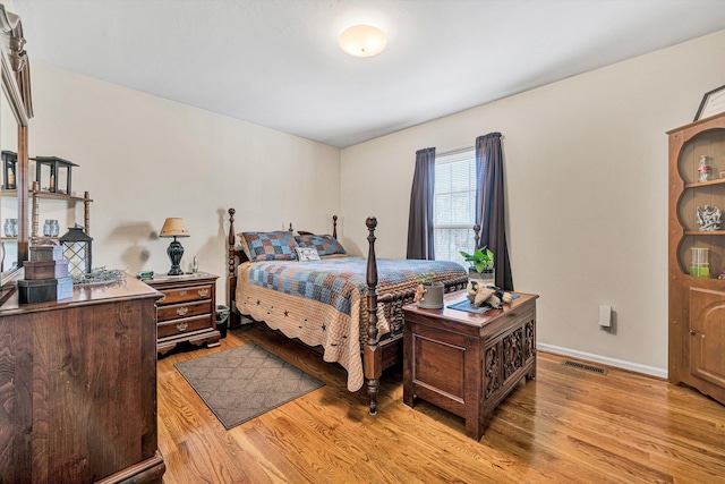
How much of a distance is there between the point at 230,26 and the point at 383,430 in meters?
2.79

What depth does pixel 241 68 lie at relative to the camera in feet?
8.52

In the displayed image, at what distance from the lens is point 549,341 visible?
289cm

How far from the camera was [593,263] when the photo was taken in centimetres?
266

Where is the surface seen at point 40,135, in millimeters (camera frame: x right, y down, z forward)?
(-2684, -887, 2504)

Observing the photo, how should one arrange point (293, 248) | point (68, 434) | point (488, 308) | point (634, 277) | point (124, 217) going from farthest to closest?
1. point (293, 248)
2. point (124, 217)
3. point (634, 277)
4. point (488, 308)
5. point (68, 434)

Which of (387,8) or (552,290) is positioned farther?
(552,290)

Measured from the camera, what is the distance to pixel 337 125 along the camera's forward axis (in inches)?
153

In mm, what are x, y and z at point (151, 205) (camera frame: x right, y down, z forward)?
(-2170, -372, 3088)

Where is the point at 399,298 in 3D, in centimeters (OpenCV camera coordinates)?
(26, 40, 214)

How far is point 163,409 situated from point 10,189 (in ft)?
4.77

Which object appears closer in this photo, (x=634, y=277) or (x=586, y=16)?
(x=586, y=16)

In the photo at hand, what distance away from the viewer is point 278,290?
9.07 ft

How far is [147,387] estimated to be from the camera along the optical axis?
134 centimetres

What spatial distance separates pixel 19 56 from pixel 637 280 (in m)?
4.12

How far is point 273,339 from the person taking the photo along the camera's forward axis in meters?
3.20

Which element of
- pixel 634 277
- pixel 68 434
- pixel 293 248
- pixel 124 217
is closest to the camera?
pixel 68 434

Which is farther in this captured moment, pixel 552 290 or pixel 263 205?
pixel 263 205

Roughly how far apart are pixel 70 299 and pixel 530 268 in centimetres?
337

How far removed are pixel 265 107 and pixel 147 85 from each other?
3.58ft

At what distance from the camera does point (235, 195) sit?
3709 millimetres

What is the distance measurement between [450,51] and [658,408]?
2.84 m

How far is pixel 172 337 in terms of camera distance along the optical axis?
278 cm
